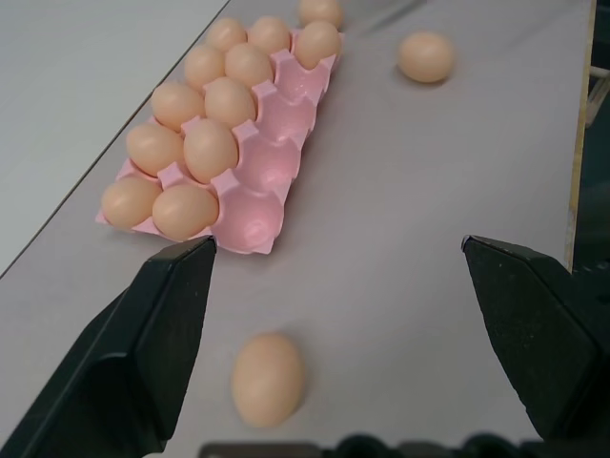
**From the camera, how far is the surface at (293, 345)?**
Approx. 20.9 cm.

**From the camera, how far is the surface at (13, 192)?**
Approx. 33.5 cm.

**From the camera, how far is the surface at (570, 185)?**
Approx. 25.6 cm.

